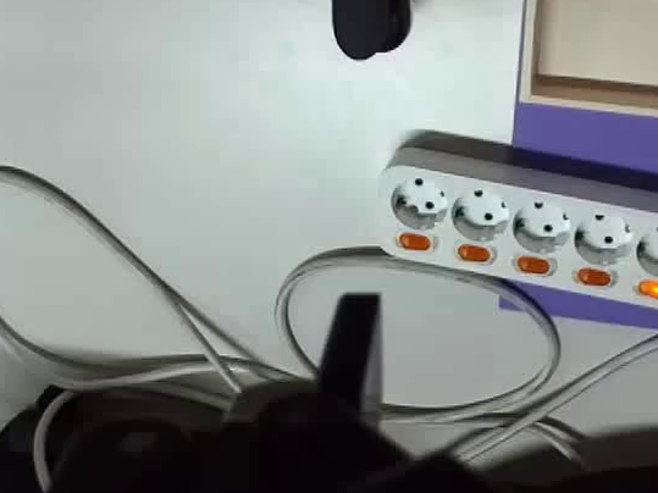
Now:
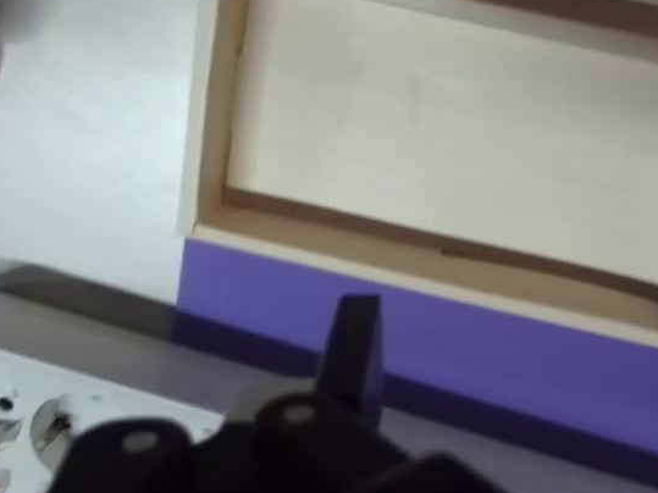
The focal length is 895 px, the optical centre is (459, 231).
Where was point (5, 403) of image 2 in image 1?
[429, 204]
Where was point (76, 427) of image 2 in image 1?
[466, 213]
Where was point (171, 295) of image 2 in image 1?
[508, 138]
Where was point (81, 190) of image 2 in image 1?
[457, 87]
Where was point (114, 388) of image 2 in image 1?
[497, 186]
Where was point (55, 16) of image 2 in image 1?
out of view
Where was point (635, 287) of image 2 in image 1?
out of view
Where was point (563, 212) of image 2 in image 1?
out of view
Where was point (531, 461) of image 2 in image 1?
out of view
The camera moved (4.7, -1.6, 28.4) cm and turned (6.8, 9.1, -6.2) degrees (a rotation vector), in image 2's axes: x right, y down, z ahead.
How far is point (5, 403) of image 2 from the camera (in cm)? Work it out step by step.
Same point in image 1: (429, 204)
Lens distortion: small
Corrected for the turn = (429, 204) rotated by (-6.8, -9.1, 6.2) degrees = (282, 300)
Disparity in x = 282 - 5 = 277 px
Pixels from centre = 282 - 459 = -177 px
Depth = (focal length * move right - pixels from centre * move ahead) / disparity = (895 * 4.7 - (-177) * 28.4) / 277 = (4206.5 - (-5026.8)) / 277 = 9233.3 / 277 = 33.3 cm
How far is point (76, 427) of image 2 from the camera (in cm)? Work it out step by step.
Same point in image 1: (466, 213)
Lens distortion: small
Corrected for the turn = (466, 213) rotated by (-6.8, -9.1, 6.2) degrees = (319, 313)
Disparity in x = 319 - 76 = 243 px
Pixels from centre = 319 - 459 = -140 px
Depth = (focal length * move right - pixels from centre * move ahead) / disparity = (895 * 4.7 - (-140) * 28.4) / 243 = (4206.5 - (-3976)) / 243 = 8182.5 / 243 = 33.7 cm
